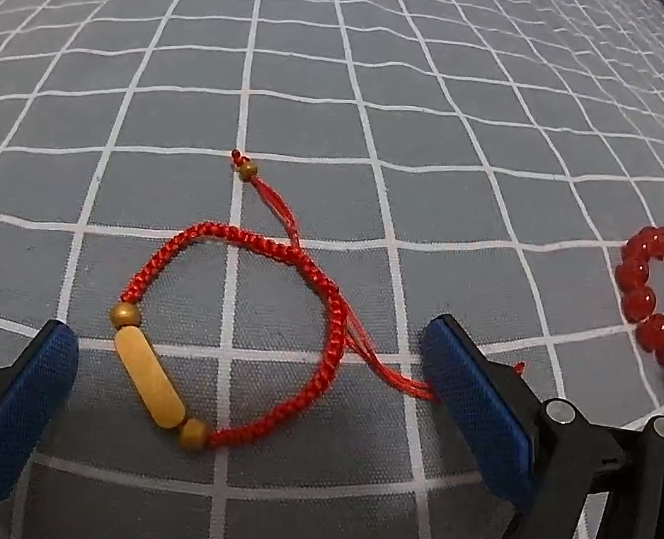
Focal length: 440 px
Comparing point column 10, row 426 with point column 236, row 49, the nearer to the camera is point column 10, row 426.
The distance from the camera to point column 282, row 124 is 16 cm.
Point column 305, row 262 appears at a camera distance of 12 cm.
